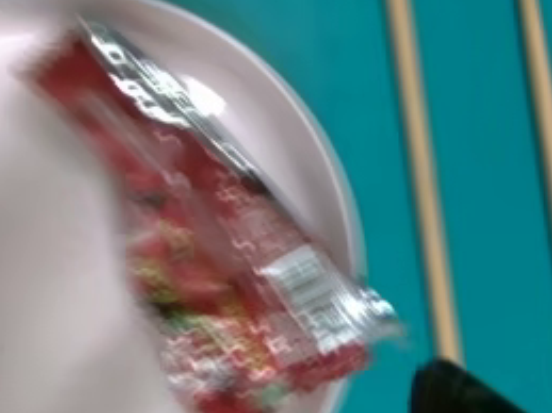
Query: What's the z-distance of the point at (41, 394) from the camera? Tell me briefly.
Result: About 0.229 m.
Query: For this image, is the point at (124, 407) less than 0.1 m away from the camera?
Result: no
Query: For this image, determine the depth of the point at (521, 56). Tell me briefly.
Result: Maybe 0.262 m.
Query: Estimate the camera's range to the point at (395, 399). Answer in a sentence.
Result: It's 0.265 m away.
